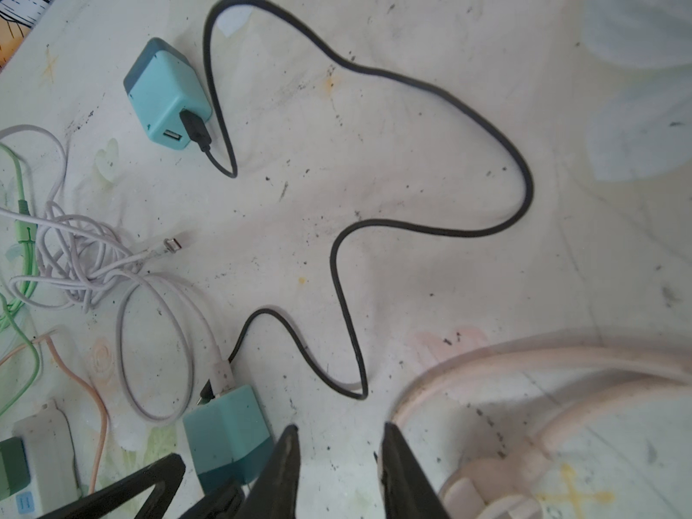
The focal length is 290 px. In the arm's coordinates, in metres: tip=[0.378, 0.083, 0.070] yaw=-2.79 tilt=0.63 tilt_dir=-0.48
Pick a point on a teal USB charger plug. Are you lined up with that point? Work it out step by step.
Teal USB charger plug: pixel (162, 85)
Where the gripper would land, going straight down: (388, 379)
Offset right in the image ≈ -0.131 m
Offset up in the image ≈ 0.157 m
Image right, in the arm's axes = (cos(yaw), sin(yaw)) = (cos(-2.79), sin(-2.79)) = (-0.939, -0.344)
Image up, in the arm's axes = (-sin(yaw), cos(yaw)) = (0.344, -0.939)
Move = offset right × image right + offset up × image up = -0.131 × (-0.939, -0.344) + 0.157 × (0.344, -0.939) = (0.177, -0.102) m
Goal = tip + move = (0.378, 0.083) + (0.177, -0.102) = (0.555, -0.019) m
Distance to move = √(0.177² + (-0.102)²) = 0.204 m
Lined up (within 0.02 m)? 0.204 ≥ 0.02, so no
